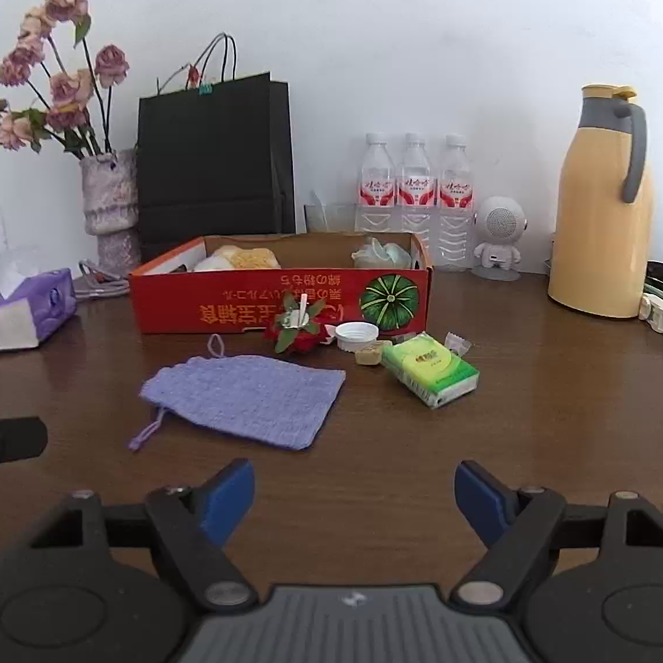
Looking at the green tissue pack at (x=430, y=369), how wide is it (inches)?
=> 2.7 in
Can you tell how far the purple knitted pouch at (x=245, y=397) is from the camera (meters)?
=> 0.318 m
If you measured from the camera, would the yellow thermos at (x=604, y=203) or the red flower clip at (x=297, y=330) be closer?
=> the red flower clip
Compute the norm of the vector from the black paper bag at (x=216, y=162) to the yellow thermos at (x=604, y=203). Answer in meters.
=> 0.551 m
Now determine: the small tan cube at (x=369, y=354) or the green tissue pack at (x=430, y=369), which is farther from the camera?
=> the small tan cube
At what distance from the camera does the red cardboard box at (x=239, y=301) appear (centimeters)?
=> 42.7 cm
